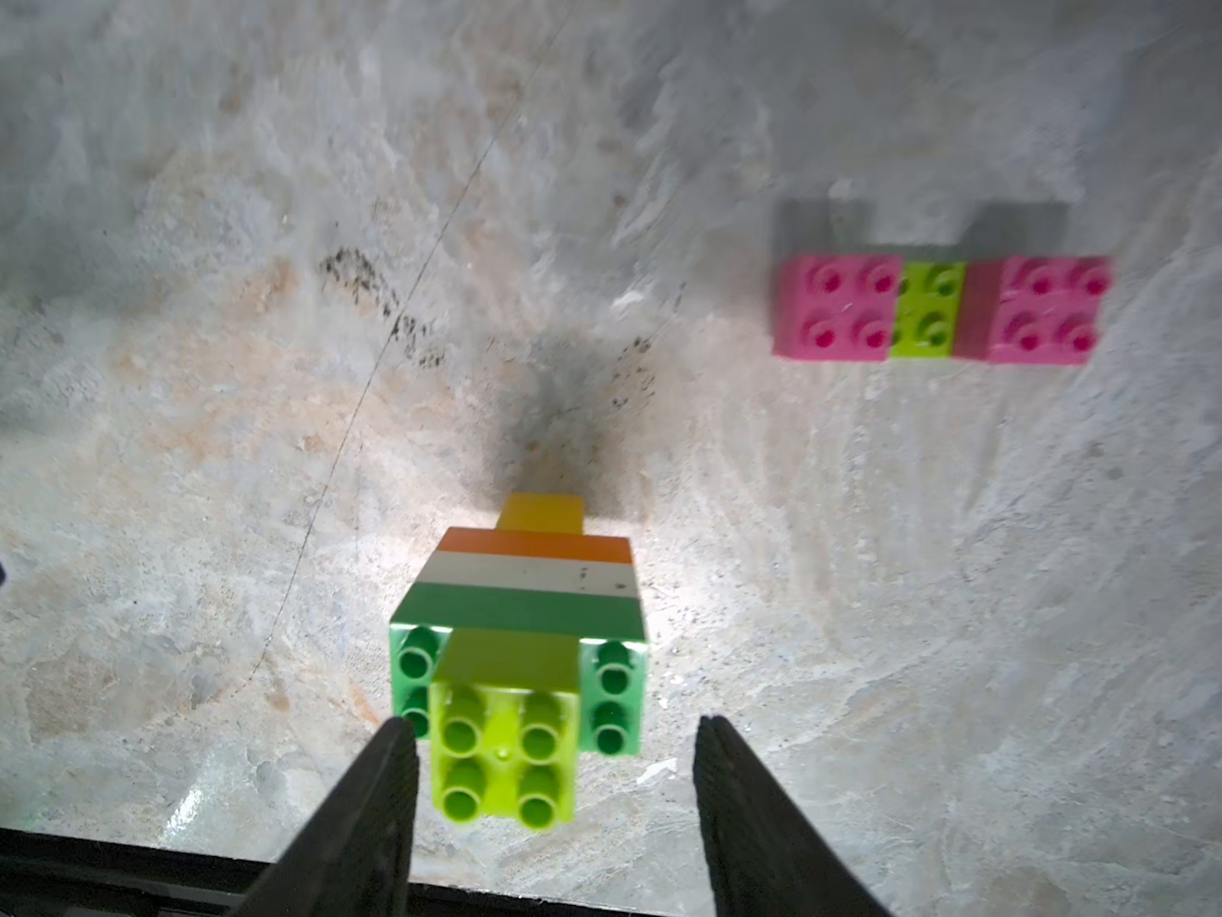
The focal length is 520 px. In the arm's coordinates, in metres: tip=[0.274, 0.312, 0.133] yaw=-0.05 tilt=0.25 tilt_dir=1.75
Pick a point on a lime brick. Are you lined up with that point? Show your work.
Lime brick: pixel (505, 755)
Going straight down, the gripper lands at: (555, 698)
Offset right in the image: about -0.011 m
Offset up in the image: about -0.014 m
Image right, in the arm's axes = (cos(yaw), sin(yaw)) = (cos(-0.05), sin(-0.05)) = (0.999, -0.050)
Image up, in the arm's axes = (-sin(yaw), cos(yaw)) = (0.050, 0.999)
Move = offset right * image right + offset up * image up = -0.011 * (0.999, -0.050) + (-0.014) * (0.050, 0.999) = (-0.012, -0.013) m
Target = tip + move = (0.274, 0.312) + (-0.012, -0.013) = (0.262, 0.299) m
Distance to move = sqrt((-0.012)^2 + (-0.013)^2) = 0.018 m
Lined up (within 0.02 m)? 0.018 < 0.02, so yes
